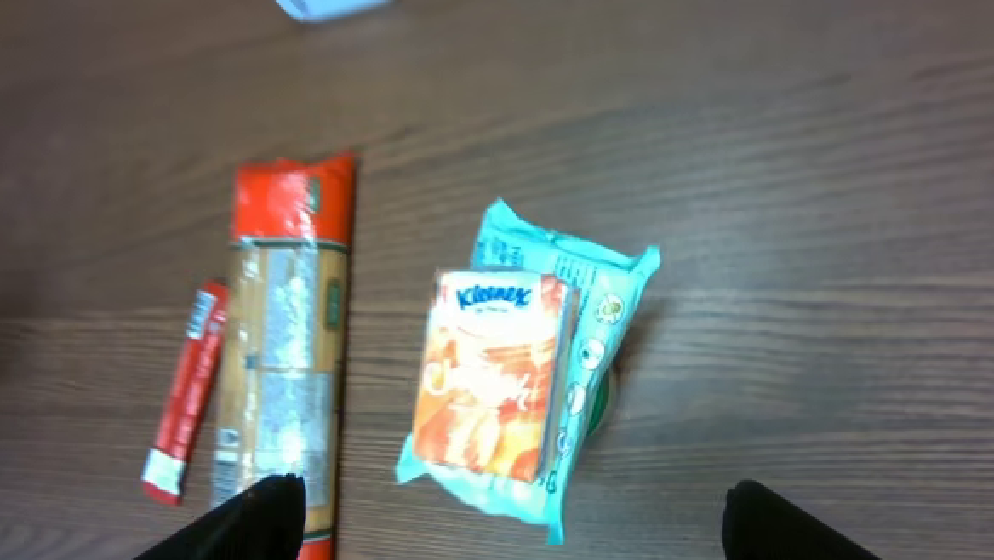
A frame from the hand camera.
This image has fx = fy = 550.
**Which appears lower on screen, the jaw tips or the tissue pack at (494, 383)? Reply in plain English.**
In the image, the jaw tips appear lower than the tissue pack at (494, 383).

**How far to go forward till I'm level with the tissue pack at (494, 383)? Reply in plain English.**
That'd be 100 mm.

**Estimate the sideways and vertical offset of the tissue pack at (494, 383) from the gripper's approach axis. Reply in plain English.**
You'd move 9 mm to the left and 39 mm down.

